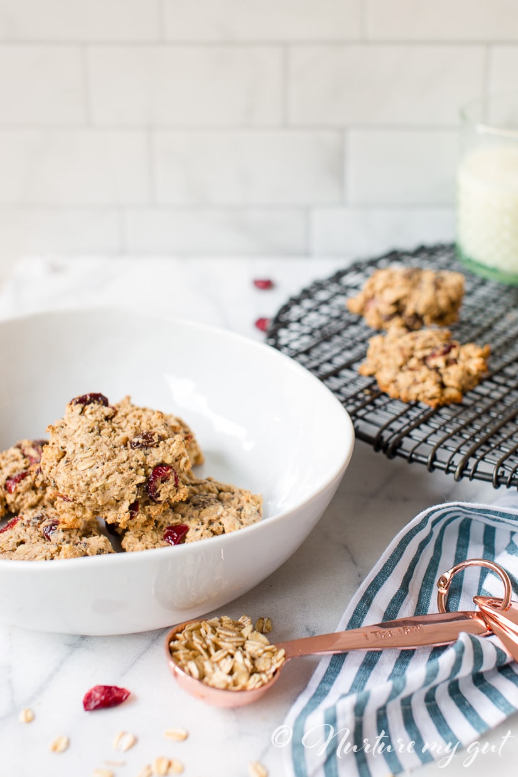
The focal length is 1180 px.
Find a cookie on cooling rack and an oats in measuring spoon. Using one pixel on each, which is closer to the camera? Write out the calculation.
Cookie on cooling rack: at (424, 366), depth ~ 54.1 cm
Oats in measuring spoon: at (226, 652), depth ~ 40.9 cm
Depths: 40.9 < 54.1
Closer: oats in measuring spoon
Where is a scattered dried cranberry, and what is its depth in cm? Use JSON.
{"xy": [104, 697], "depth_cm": 40.8}
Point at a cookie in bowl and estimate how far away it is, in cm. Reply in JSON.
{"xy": [112, 460], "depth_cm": 44.2}
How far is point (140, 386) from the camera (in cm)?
56.0
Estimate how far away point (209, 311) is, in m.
0.703
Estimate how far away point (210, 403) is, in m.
0.549
